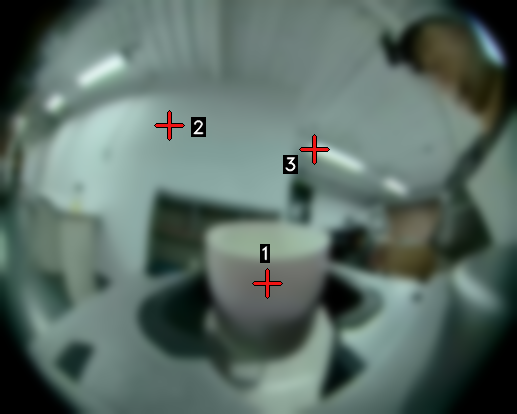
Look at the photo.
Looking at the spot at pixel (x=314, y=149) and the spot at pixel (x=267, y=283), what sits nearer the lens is the spot at pixel (x=267, y=283).
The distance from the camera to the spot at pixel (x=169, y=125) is eighty-seven centimetres.
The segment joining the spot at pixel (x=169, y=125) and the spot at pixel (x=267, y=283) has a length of one hundred forty-five centimetres.
